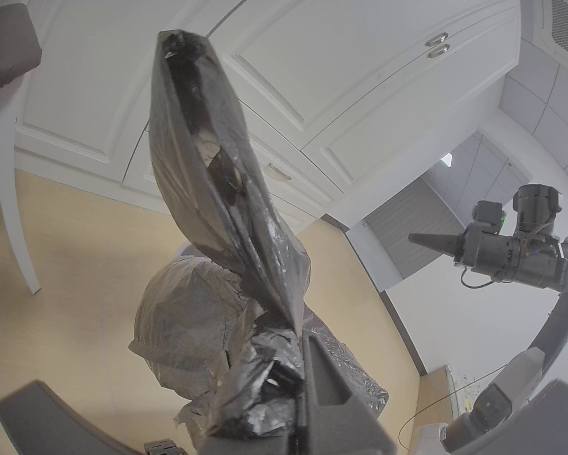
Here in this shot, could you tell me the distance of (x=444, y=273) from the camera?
160.4 cm

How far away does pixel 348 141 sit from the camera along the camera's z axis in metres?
0.61

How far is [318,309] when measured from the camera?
3.055 feet

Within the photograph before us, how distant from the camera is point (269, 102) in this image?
424 millimetres

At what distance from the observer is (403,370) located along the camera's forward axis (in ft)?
4.02

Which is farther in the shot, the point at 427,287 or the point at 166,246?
the point at 427,287

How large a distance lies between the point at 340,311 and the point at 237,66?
49.59 inches

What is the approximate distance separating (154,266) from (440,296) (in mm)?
2405

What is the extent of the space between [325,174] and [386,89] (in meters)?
0.37

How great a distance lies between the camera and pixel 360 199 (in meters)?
2.00

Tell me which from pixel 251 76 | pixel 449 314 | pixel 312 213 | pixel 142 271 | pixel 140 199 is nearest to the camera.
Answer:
pixel 251 76

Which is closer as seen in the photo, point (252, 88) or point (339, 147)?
point (252, 88)

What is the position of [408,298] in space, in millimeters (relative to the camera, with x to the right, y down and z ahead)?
(1399, 797, 1786)

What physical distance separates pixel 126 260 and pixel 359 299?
157.2 cm

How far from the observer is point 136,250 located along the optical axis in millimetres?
452

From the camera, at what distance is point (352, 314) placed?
1.20 metres

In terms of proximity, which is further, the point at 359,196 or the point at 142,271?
the point at 359,196

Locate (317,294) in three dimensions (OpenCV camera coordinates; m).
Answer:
(0.187, 0.375, 1.018)

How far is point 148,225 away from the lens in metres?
0.52

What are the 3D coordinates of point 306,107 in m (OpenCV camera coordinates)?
(0.057, -0.329, 0.465)

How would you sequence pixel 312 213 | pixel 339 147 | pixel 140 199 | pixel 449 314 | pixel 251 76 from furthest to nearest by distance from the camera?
pixel 449 314
pixel 312 213
pixel 339 147
pixel 140 199
pixel 251 76

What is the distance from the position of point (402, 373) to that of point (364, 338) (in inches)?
27.94
